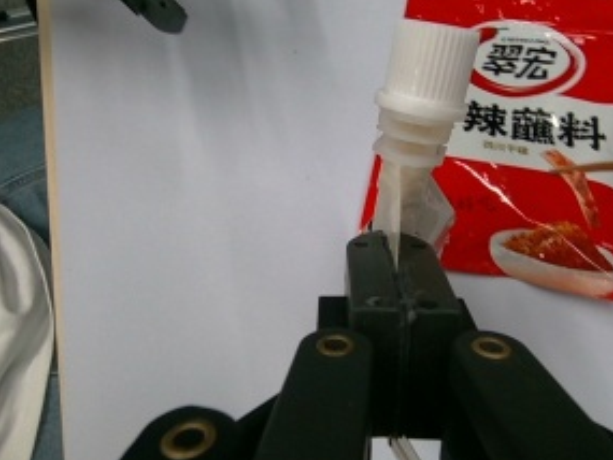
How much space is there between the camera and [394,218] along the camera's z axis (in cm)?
11.6

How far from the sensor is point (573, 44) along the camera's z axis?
296 mm

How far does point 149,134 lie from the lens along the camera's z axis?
32.1 cm

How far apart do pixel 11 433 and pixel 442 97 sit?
1.316 ft

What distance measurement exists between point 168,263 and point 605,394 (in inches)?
10.08

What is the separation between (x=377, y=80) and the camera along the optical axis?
0.313 m

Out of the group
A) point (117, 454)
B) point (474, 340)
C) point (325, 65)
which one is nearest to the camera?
point (474, 340)

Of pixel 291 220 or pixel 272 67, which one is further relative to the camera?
pixel 272 67

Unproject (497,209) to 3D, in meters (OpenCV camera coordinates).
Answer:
(0.108, -0.012, 0.256)

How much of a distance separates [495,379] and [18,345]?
397mm

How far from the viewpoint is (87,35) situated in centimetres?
35.5

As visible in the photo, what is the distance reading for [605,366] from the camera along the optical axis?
23.9 cm

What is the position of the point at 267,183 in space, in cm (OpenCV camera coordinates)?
(-2.4, -2.9, 29.8)

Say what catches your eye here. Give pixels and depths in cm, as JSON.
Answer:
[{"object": "red seasoning packet", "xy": [538, 138], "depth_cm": 27.3}, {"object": "small spouted pouch", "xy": [405, 203], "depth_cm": 12.3}]

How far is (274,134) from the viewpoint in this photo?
309 millimetres

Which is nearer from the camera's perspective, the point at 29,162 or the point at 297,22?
the point at 297,22

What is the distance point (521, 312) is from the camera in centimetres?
25.3

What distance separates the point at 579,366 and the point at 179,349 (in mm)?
221
